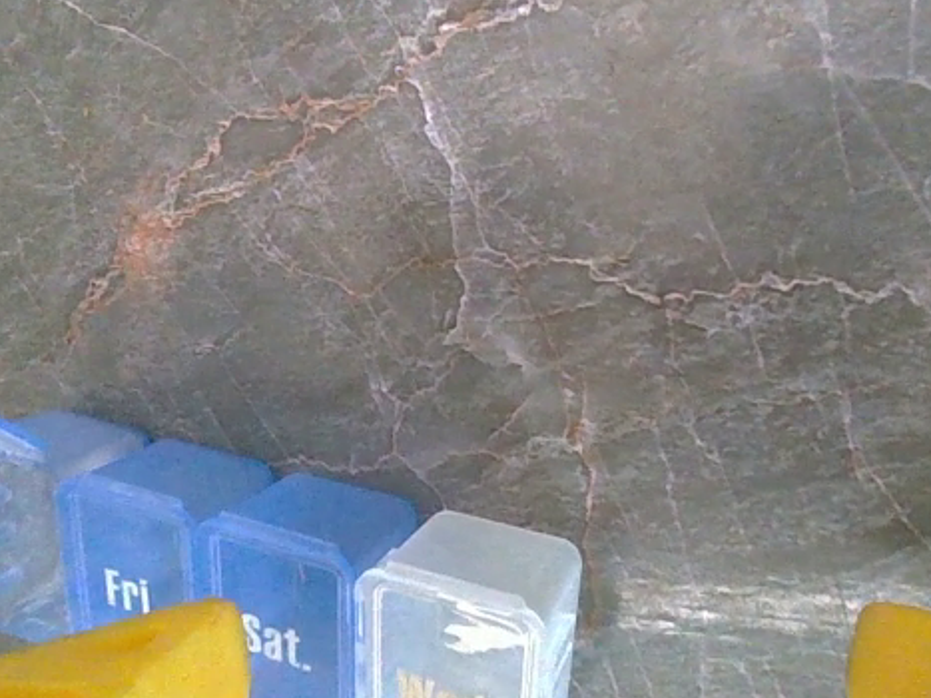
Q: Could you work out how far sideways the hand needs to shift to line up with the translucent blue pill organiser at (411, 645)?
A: 2 centimetres left
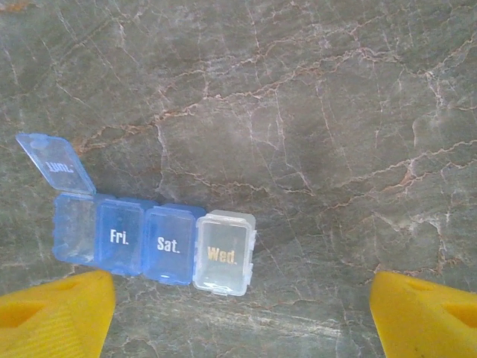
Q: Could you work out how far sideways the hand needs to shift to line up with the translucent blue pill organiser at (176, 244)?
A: 3 centimetres left
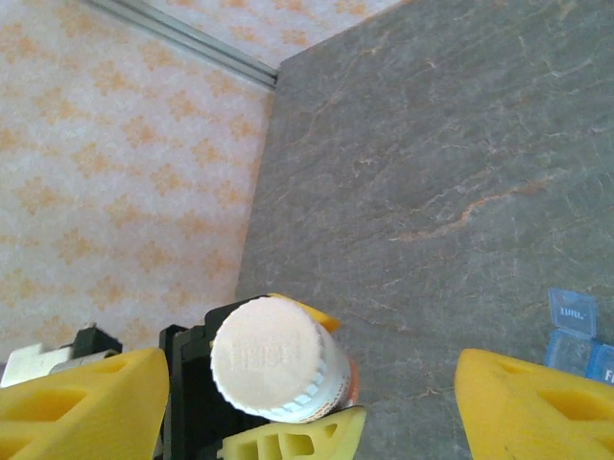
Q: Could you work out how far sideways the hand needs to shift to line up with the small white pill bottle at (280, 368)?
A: 1 centimetre left
